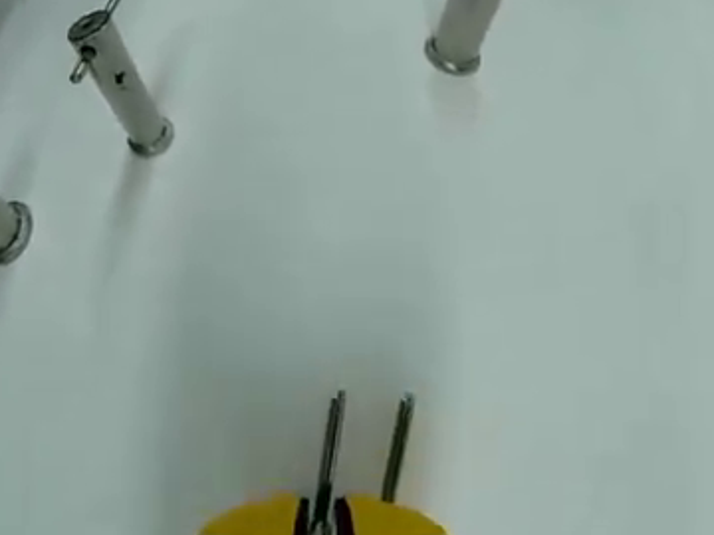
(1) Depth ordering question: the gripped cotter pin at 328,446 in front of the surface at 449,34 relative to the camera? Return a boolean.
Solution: True
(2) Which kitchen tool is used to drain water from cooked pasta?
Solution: A colander
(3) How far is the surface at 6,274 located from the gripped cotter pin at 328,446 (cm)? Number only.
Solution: 13.8
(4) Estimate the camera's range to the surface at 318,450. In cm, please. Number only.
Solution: 11.9
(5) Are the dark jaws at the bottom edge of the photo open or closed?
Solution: They look closed around a thin metal piece.
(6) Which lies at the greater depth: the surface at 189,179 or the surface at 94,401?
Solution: surface at 189,179
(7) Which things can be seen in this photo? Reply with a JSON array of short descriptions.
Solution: ["pale cylindrical posts with metal rings at their bases", "thin metal rods", "dark gripper jaws", "yellow rounded shape", "pale flat surface"]
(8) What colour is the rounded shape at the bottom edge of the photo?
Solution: The rounded shape is yellow.
